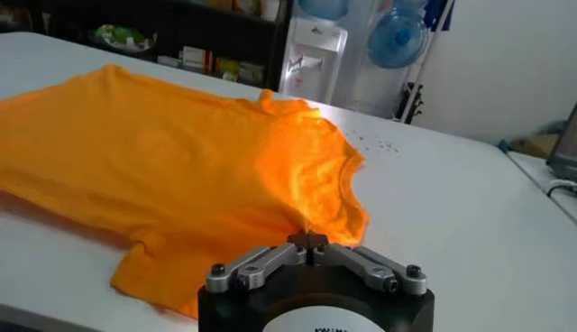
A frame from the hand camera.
The actual distance between the spot at 134,179 and the shirt at 163,172 is close to 4 centimetres.
The depth of the shirt at 163,172 is 38 centimetres.
Between the spot at 222,21 and the spot at 512,259, the one lying at greater depth is the spot at 222,21.
The camera is separated from the spot at 134,179 by 35 centimetres.
Taking the spot at 66,219 as the reference, the spot at 279,63 is farther away by 152 centimetres.
The spot at 74,21 sits 193 centimetres from the camera.
